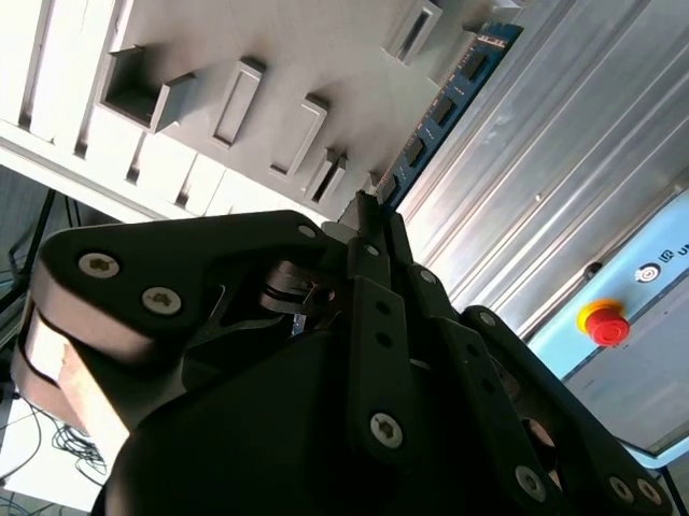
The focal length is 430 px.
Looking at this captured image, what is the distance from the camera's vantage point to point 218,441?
6.0cm

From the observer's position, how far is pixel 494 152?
1.015 feet

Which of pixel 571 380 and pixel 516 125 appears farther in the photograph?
pixel 571 380

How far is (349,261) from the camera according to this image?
0.118m

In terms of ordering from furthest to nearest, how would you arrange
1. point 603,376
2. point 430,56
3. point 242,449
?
point 603,376, point 430,56, point 242,449

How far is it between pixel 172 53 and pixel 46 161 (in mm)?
139

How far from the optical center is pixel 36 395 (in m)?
0.086

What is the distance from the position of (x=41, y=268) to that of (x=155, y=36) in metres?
0.252

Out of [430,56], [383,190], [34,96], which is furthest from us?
[34,96]

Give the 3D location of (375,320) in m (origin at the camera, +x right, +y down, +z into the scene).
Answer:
(0.007, 0.014, 0.091)

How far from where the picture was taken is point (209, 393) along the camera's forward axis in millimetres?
66

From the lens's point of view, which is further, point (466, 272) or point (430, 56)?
point (466, 272)

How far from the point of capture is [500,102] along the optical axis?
291 mm

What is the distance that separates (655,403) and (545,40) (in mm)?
347

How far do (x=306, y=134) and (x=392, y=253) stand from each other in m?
0.174

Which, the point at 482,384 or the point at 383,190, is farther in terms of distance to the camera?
the point at 383,190

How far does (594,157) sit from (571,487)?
0.943 ft

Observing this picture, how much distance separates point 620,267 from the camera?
1.052 ft

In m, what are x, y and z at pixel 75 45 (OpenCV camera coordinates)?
(-0.176, -0.138, 0.277)

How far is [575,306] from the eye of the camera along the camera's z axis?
1.120 ft

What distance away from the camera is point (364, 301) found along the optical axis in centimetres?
9.5

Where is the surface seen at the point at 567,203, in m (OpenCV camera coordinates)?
(0.174, -0.040, 0.329)

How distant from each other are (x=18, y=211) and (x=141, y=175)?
48.23 inches
